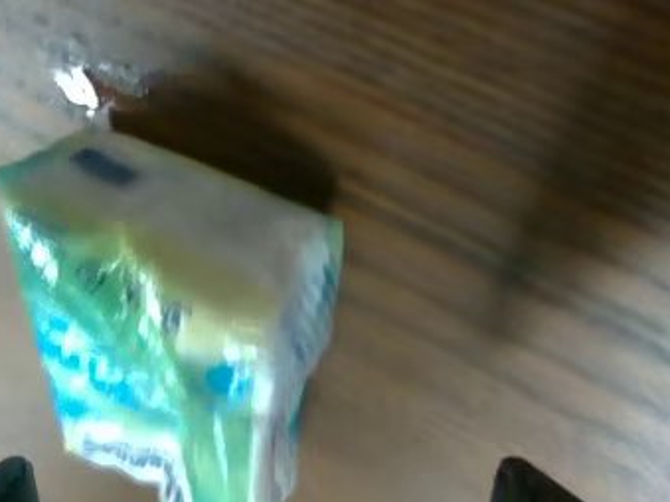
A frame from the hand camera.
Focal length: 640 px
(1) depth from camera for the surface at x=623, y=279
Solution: 9.1 centimetres
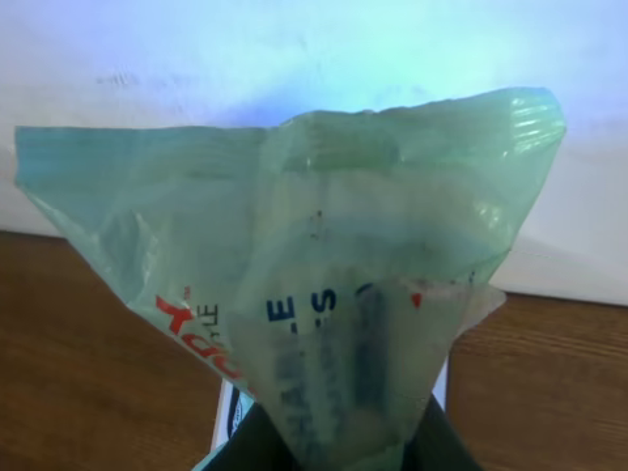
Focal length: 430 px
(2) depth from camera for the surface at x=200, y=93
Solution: 18.0 centimetres
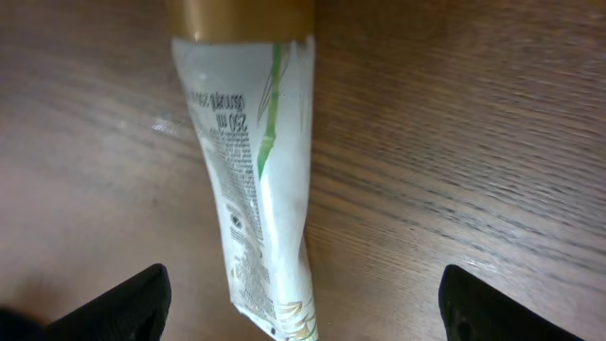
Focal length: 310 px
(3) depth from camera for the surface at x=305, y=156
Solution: 12.8 centimetres
